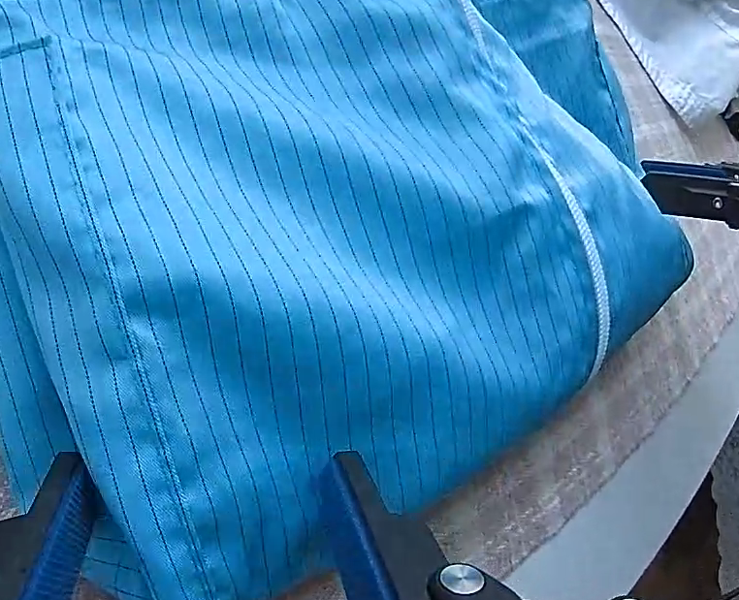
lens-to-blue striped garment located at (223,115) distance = 13 cm
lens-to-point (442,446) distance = 16 cm
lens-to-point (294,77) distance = 15 cm
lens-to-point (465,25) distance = 18 cm
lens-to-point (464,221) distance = 16 cm
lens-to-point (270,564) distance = 12 cm
